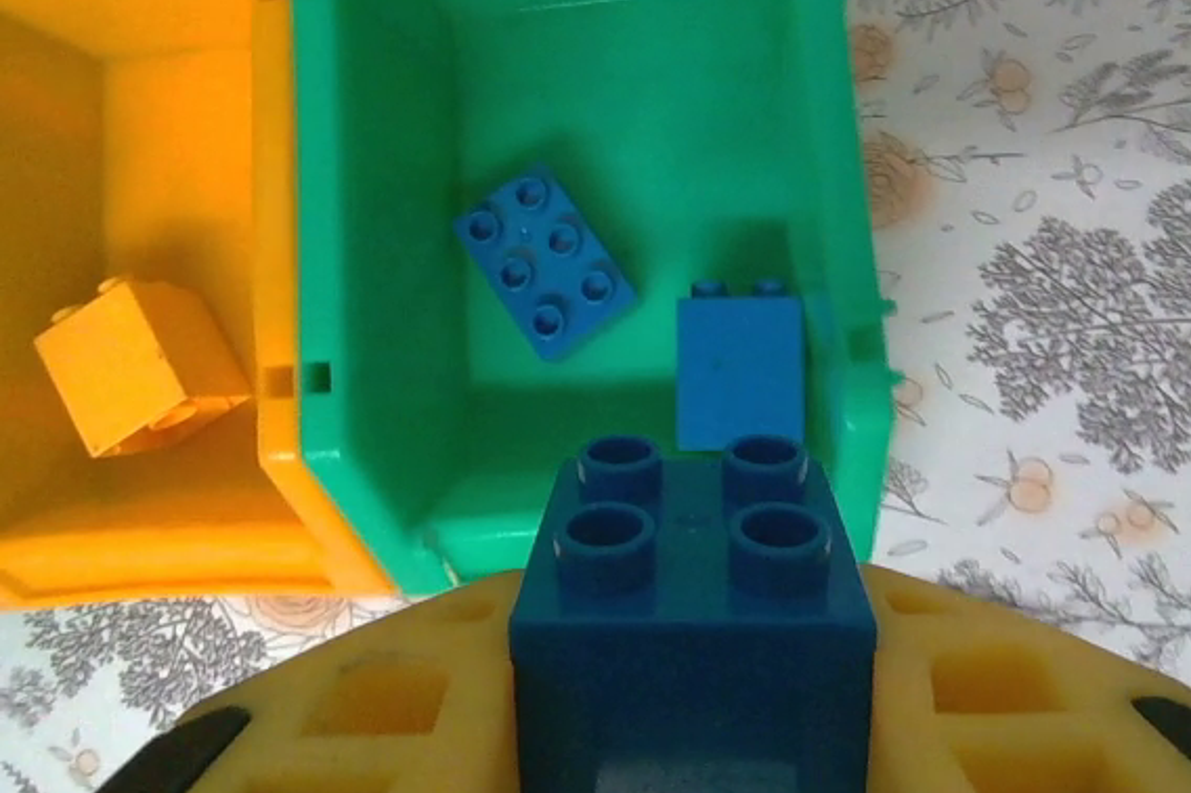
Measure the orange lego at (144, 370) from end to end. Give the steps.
Real size ≈ 4.5 cm
Opposite edges: (102, 286), (175, 432)
Size in pixels = √((175 − 102)² + (432 − 286)²) = 163 px
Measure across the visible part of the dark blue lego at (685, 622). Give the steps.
Real size ≈ 2.9 cm
Opposite edges: (510, 622), (875, 622)
Size in pixels = 875 − 510 = 365 px
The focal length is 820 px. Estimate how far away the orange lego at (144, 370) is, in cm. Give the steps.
Distance from the camera = focal length × real size / size in pixels = 820 × 4.5 / 163 = 22.6 cm
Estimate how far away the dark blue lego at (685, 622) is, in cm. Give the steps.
Distance from the camera = focal length × real size / size in pixels = 820 × 2.9 / 365 = 6.5 cm
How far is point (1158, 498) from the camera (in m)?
0.226
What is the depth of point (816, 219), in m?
0.172
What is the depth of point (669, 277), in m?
0.242
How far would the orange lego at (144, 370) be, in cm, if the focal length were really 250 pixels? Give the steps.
Distance from the camera = focal length × real size / size in pixels = 250 × 4.5 / 163 = 6.9 cm
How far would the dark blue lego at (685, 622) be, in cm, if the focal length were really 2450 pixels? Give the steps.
Distance from the camera = focal length × real size / size in pixels = 2450 × 2.9 / 365 = 19.5 cm
